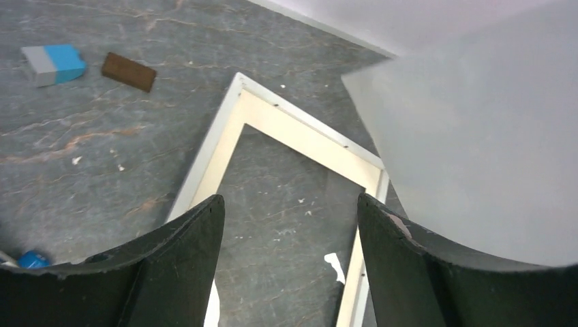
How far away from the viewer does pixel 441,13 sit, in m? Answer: Pixel 441,13 sits about 0.598 m away.
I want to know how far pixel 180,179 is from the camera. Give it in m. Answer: The camera is 0.403 m from pixel 180,179.
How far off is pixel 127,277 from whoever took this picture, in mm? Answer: I'd say 62 mm.
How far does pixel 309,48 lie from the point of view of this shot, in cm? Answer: The camera is 56.9 cm from pixel 309,48.
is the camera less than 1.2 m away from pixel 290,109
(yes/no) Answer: Yes
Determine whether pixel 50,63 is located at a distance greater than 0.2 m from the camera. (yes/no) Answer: Yes
